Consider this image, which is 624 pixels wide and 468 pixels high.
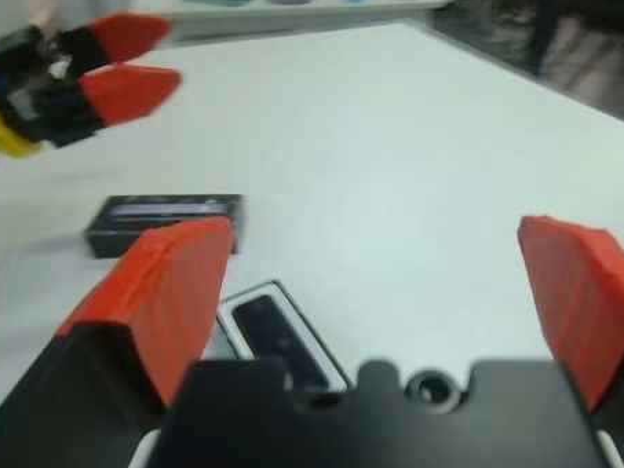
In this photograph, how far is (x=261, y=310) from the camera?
273 mm

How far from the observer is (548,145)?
1.625 feet

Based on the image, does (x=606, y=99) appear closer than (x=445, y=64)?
No

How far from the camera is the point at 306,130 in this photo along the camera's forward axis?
53.0cm

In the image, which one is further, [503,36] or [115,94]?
[503,36]

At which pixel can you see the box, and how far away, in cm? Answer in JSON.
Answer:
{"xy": [278, 337], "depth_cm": 25.6}

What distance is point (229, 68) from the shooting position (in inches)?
27.93

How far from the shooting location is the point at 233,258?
34.4 cm

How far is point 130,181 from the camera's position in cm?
44.0

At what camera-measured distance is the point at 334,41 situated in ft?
2.740

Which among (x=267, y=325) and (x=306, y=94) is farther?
(x=306, y=94)

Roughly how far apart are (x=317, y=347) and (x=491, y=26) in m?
3.816

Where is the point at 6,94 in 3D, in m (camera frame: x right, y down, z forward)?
(-0.183, -0.084, 0.281)

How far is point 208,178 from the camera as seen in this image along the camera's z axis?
1.450 ft

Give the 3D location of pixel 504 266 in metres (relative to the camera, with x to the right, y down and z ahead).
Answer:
(0.161, 0.027, 0.324)

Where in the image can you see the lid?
(163, 220)

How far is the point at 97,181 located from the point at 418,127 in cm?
36.9

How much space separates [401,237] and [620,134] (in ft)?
1.315

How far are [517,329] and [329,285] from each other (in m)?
0.142
